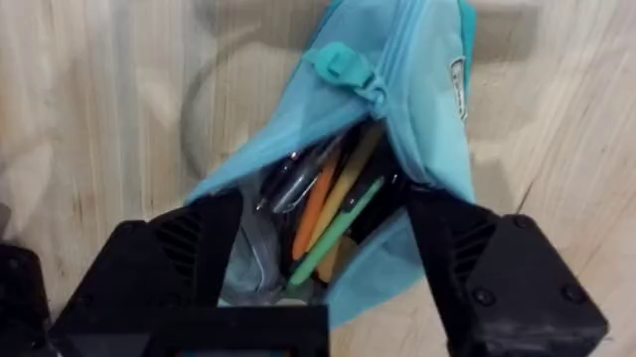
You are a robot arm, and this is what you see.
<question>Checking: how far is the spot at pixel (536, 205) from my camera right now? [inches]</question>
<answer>The depth is 10.2 in.</answer>
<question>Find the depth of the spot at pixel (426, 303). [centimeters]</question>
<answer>The camera is 30.4 cm from the spot at pixel (426, 303).</answer>
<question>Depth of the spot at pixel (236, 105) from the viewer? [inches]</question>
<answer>9.9 in from the camera.</answer>
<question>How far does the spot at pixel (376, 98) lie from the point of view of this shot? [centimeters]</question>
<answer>Approximately 16.8 cm.</answer>
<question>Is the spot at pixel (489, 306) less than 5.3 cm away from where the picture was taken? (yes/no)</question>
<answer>no</answer>
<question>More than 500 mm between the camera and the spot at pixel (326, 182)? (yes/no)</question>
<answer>no</answer>
